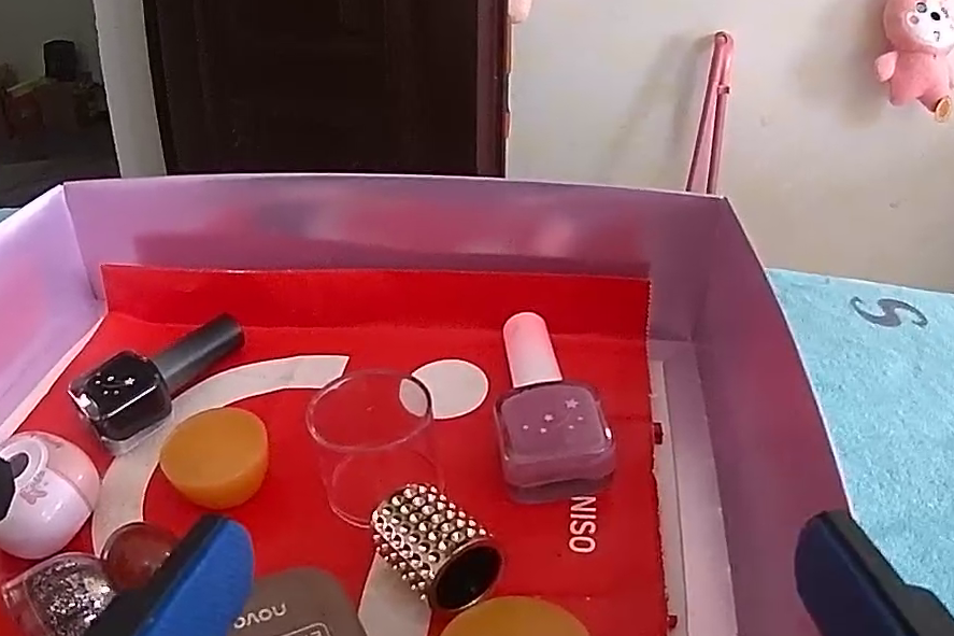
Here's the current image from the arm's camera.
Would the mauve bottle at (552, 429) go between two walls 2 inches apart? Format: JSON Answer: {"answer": true}
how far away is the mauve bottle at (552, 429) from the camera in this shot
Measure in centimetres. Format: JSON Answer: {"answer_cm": 19.7}
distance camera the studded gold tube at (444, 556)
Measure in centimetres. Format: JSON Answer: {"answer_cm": 15.2}
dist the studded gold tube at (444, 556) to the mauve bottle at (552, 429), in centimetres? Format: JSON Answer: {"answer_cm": 5.8}
